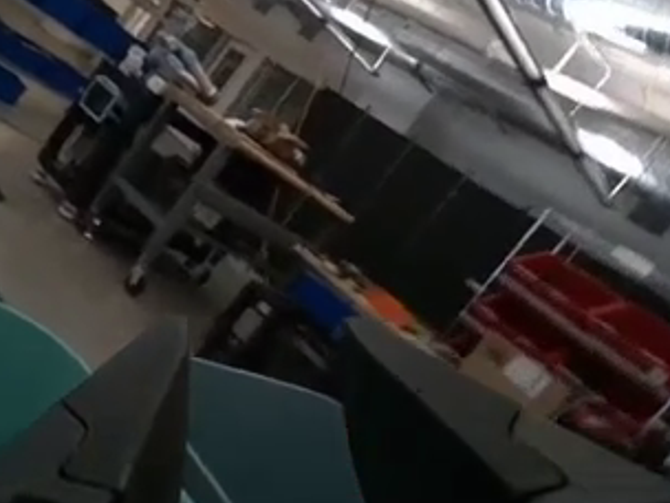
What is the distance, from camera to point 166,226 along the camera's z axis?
3.856 meters

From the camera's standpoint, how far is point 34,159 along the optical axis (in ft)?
15.537

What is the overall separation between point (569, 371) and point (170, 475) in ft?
15.245

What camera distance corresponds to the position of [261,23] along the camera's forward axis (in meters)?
5.666

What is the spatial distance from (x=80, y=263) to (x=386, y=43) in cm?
321.8

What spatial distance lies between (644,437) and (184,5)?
4.350 meters

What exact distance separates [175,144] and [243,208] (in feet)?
2.253

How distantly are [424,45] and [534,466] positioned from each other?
19.063ft

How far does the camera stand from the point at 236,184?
4265 mm

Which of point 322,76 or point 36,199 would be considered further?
point 322,76

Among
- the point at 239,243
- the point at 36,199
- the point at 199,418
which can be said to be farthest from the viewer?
the point at 239,243

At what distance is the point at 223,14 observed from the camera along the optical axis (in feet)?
18.408

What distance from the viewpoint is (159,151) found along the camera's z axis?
14.008 ft

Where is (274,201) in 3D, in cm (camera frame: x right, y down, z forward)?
(-39.4, -31.2, 449.8)

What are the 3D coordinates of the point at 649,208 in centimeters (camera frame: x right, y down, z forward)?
(211.6, -30.1, 532.0)

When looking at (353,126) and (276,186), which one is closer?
(276,186)

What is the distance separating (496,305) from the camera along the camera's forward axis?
15.860 ft

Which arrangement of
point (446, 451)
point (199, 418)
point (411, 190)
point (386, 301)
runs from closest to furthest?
point (446, 451) < point (199, 418) < point (386, 301) < point (411, 190)

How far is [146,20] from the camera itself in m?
5.540

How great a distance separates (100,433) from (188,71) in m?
4.503

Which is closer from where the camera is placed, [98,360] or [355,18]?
[98,360]

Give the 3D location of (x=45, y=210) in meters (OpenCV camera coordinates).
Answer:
(-1.681, -0.235, 3.928)

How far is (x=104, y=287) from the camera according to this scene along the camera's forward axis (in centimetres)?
356.9
